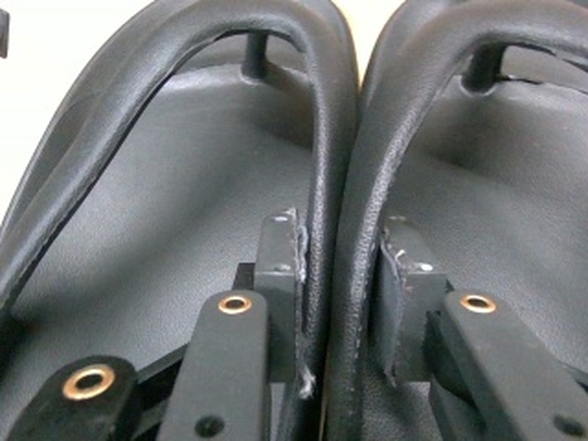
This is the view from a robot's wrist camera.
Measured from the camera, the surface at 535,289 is 0.124 meters away.
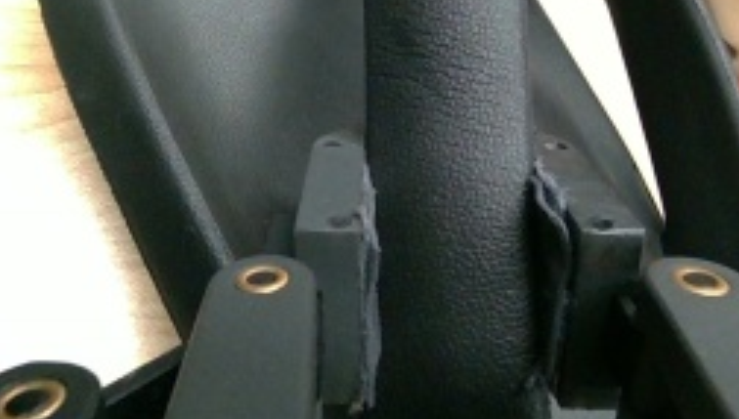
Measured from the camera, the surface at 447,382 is 0.085 meters away.
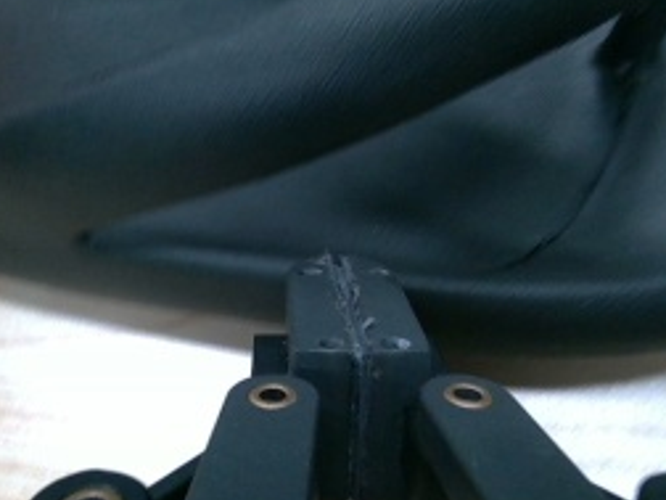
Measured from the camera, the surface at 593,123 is 0.130 meters away.
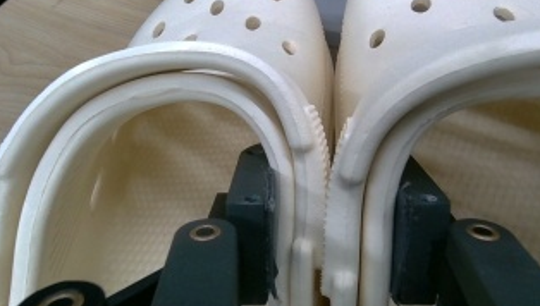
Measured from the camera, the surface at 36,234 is 0.098 meters away.
